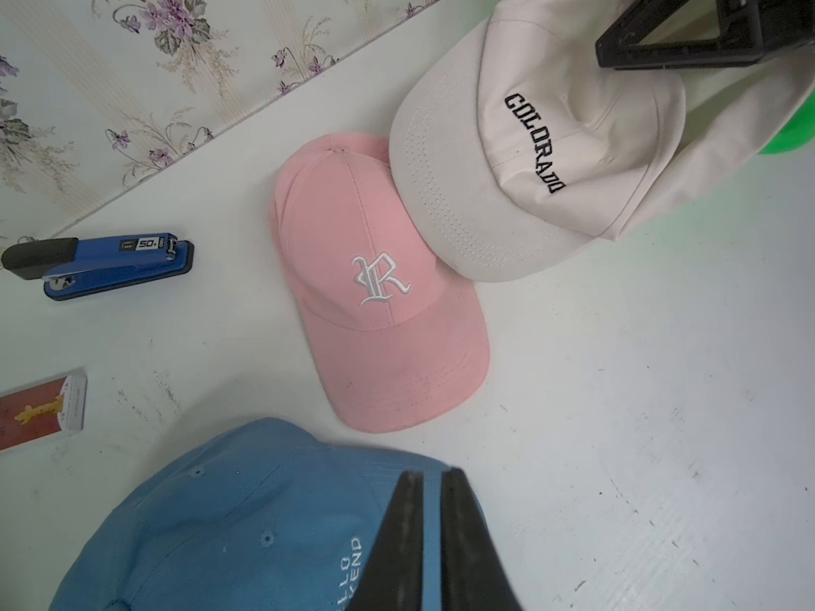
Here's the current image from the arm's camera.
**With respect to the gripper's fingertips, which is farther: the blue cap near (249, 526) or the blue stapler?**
the blue stapler

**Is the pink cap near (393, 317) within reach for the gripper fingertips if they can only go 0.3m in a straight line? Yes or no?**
yes

